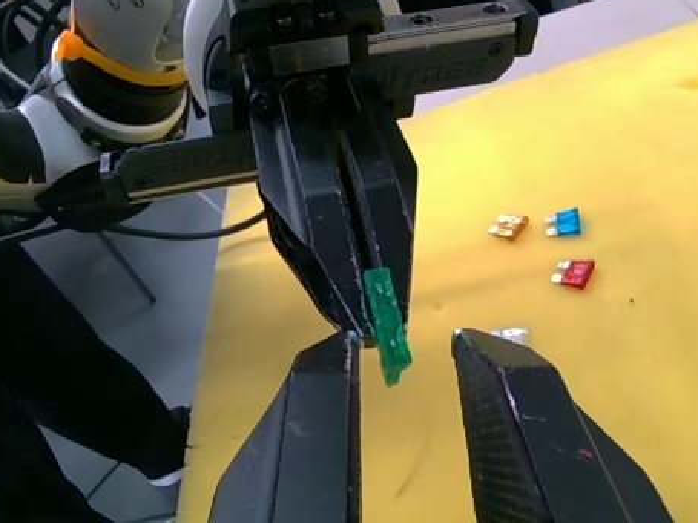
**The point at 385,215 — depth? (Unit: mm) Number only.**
122

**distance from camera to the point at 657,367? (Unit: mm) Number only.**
276

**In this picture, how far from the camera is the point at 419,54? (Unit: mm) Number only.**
156

